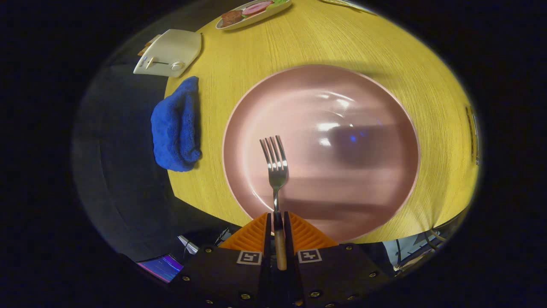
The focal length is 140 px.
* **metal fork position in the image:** <275, 167>
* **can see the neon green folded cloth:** no
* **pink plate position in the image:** <376, 188>
